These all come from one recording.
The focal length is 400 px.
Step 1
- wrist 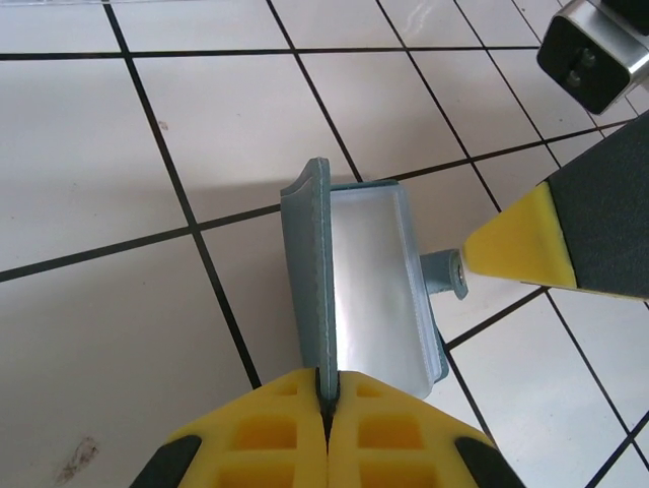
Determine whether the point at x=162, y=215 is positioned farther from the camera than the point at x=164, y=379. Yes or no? Yes
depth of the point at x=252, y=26 0.25 m
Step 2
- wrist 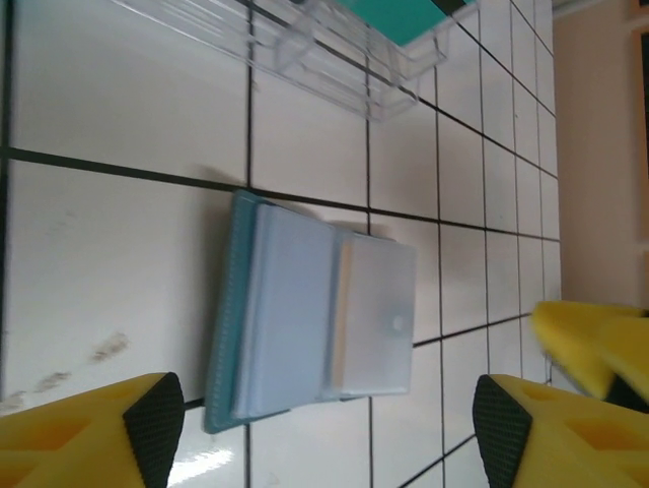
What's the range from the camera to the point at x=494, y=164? 0.44 m
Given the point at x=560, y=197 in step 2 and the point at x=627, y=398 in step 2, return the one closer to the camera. The point at x=627, y=398 in step 2
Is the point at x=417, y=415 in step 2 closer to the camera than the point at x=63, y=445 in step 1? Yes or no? No
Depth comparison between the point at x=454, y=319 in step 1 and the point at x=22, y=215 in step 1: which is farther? The point at x=454, y=319 in step 1
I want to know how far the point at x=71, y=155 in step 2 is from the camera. 0.15 m
